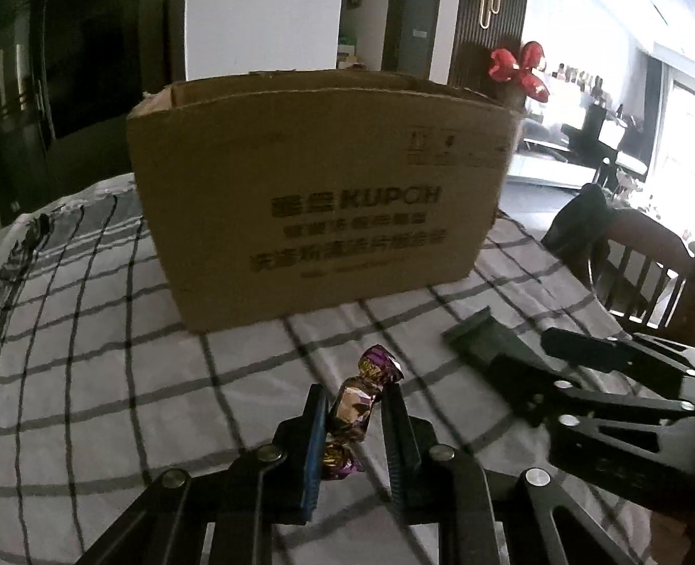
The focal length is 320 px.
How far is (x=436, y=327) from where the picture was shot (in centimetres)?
21.9

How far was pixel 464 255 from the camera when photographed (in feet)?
0.779

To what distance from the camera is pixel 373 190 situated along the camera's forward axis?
17.0cm

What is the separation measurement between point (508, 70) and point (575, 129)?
1361 millimetres

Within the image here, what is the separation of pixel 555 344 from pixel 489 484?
136mm

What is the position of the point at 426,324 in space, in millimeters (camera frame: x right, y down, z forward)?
(57, 30, 222)

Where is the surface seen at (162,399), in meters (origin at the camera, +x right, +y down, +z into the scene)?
(-0.113, 0.068, 0.161)

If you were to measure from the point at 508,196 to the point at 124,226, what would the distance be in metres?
2.605

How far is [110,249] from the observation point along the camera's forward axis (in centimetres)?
27.6

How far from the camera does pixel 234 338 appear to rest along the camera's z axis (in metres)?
0.202

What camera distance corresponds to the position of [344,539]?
0.370 feet

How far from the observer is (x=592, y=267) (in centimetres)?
37.8

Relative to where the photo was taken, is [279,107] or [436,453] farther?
[279,107]

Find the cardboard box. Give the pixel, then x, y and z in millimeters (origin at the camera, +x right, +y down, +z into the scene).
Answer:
(321, 209), at (-14, -39, 168)

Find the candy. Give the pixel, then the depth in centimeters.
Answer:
(352, 410), 10.1 centimeters

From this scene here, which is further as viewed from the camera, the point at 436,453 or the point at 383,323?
the point at 383,323

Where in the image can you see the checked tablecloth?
(99, 375)

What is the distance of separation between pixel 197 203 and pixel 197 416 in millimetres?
116

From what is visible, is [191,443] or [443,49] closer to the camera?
[191,443]

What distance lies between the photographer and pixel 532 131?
231.3 centimetres
